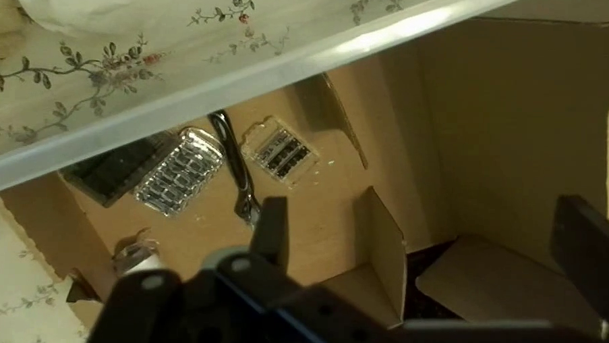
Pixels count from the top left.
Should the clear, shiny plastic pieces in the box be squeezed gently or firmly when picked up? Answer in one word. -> Gently
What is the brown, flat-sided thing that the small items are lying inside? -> It is a cardboard box.
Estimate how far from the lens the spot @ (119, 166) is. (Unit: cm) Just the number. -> 44.7
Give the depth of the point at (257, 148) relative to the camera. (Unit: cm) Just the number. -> 48.1
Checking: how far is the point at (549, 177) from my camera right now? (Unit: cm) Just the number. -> 37.8
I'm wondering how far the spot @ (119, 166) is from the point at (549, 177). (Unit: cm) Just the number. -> 36.2
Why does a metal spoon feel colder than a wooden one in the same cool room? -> Metal conducts heat away from your hand faster than wood does.
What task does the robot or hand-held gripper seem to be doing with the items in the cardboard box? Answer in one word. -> Picking
